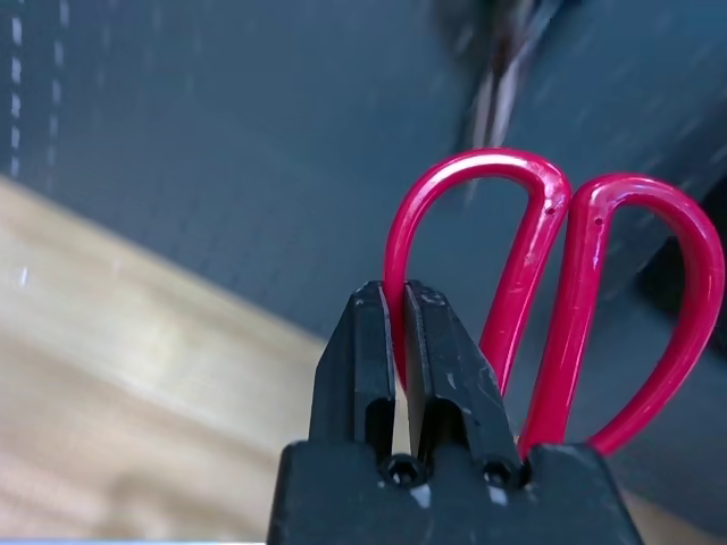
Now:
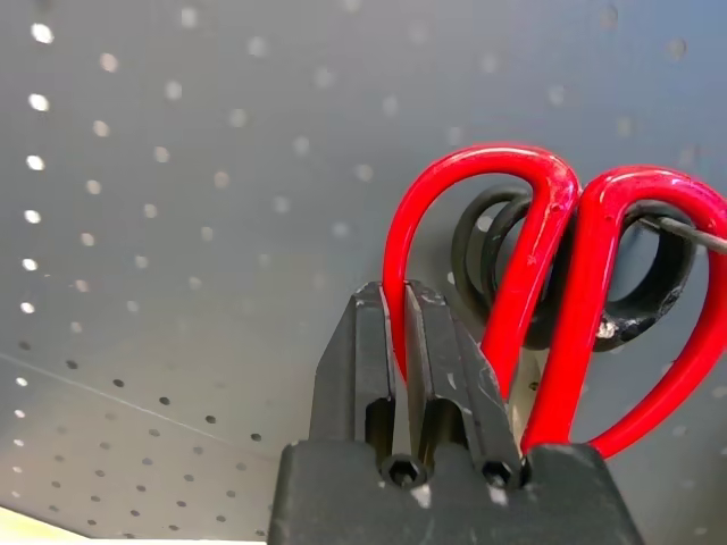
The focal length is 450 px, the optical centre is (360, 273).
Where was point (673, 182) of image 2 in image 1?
moved
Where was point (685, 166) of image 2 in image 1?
out of view
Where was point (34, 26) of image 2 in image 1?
out of view
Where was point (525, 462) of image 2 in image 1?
on the gripper
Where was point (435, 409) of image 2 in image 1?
on the gripper
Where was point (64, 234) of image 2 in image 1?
out of view
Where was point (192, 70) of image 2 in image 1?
out of view
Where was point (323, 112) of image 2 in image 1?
out of view
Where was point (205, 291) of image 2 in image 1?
out of view
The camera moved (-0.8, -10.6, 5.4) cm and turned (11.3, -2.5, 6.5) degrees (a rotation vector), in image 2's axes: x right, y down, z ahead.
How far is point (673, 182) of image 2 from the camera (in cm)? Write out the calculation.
Match in image 1: it moved, so can't triangulate
Depth ≈ 8.8 cm
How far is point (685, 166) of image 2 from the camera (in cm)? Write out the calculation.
Match in image 1: out of view, so can't triangulate
Depth ≈ 14.5 cm
